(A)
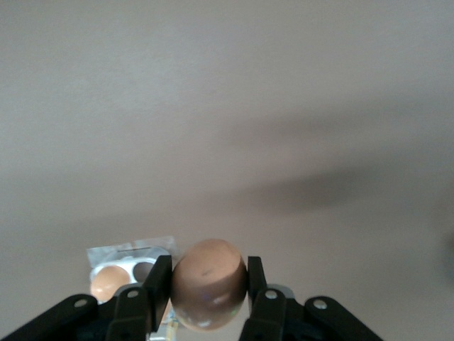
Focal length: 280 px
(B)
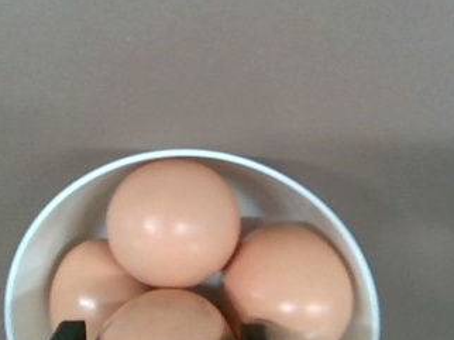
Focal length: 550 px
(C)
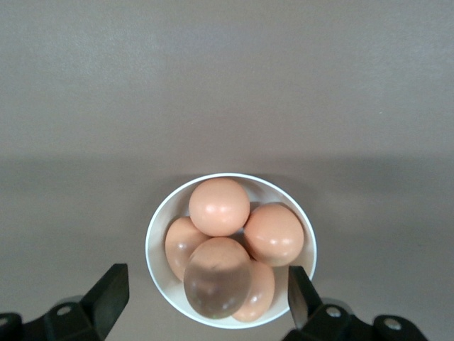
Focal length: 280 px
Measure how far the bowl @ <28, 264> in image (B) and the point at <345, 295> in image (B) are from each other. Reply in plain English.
Roughly 101 millimeters.
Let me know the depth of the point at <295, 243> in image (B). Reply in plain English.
About 173 millimeters.
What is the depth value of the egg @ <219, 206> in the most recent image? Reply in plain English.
The egg @ <219, 206> in the most recent image sits about 176 millimeters away.
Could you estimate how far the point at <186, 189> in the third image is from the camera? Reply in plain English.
Approximately 193 millimeters.
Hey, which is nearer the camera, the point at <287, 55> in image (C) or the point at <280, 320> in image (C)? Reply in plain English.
The point at <287, 55> in image (C) is closest.
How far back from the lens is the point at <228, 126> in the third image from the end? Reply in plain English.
The depth is 329 millimeters.
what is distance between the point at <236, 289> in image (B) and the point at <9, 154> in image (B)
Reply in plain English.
Around 104 millimeters, point to point.
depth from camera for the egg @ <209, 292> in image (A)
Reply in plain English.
138 millimeters.
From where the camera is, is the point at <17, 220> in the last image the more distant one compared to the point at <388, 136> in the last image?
Yes.
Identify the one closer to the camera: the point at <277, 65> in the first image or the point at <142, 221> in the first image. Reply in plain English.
the point at <277, 65> in the first image
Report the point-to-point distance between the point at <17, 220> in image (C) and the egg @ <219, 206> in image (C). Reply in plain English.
That's roughly 200 millimeters.
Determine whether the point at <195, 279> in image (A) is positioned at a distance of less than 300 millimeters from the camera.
Yes.
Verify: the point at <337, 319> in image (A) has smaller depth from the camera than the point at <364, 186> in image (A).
Yes.
